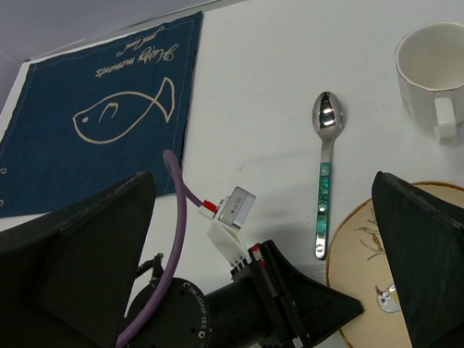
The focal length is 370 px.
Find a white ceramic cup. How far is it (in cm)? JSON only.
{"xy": [442, 59], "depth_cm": 39.1}
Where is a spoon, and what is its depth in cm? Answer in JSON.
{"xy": [326, 115], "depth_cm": 47.3}
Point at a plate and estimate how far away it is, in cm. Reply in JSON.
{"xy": [358, 267], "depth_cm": 38.4}
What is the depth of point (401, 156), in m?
0.43
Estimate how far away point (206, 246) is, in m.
0.47
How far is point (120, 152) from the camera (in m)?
0.60
